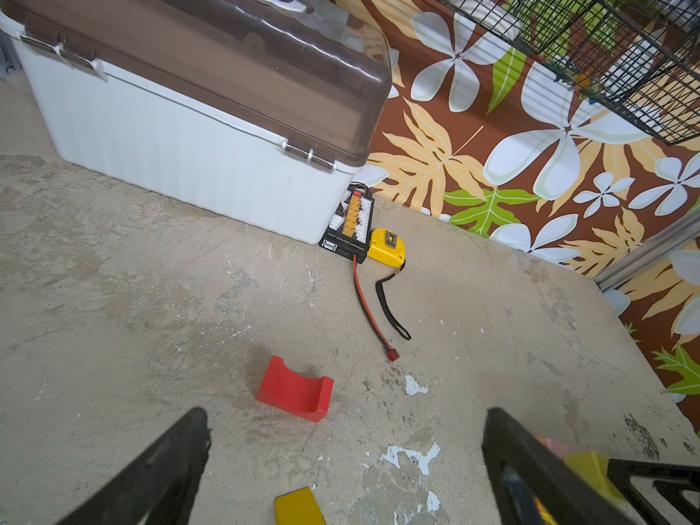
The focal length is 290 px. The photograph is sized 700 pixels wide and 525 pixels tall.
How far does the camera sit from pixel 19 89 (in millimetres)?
366

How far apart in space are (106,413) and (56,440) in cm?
2.8

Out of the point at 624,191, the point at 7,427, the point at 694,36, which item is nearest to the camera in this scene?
the point at 7,427

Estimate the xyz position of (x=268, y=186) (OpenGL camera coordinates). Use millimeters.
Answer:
(-92, 80, -329)

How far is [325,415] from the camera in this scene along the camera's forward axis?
25.7 centimetres

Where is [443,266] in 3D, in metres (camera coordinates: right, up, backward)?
(0.158, -0.006, -0.500)

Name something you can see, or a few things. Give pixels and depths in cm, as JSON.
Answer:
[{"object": "desk", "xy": [64, 272], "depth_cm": 26.3}, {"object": "red arch", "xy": [295, 388], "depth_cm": 27.2}]

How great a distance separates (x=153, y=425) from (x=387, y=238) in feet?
1.10

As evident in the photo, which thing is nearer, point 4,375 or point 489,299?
point 4,375

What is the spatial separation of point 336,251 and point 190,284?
7.33 inches

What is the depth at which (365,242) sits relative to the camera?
0.43m

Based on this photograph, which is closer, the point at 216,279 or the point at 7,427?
the point at 7,427

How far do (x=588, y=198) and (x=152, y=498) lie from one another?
2.484 feet

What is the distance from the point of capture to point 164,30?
0.776ft

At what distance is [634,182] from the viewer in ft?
1.86

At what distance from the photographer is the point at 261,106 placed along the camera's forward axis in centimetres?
27.2

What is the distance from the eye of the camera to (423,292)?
44.1 centimetres

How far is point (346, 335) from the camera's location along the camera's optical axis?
34.2 cm
